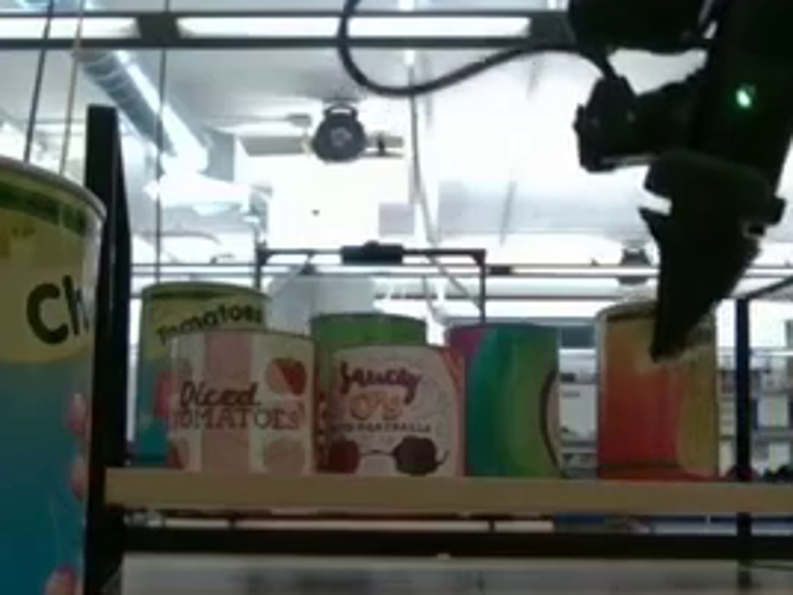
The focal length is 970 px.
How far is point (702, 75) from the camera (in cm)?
49.2
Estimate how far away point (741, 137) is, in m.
0.486
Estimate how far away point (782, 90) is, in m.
0.482
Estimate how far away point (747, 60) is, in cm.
48.1
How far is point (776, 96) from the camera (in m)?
0.483
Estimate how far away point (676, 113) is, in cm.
49.4
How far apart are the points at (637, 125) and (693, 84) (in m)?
0.039
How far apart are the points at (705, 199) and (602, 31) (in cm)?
15.1
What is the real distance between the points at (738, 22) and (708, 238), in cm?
11.1
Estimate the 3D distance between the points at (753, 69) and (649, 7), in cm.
6.5
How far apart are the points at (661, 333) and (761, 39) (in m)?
0.152
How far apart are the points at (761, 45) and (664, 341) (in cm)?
15.3
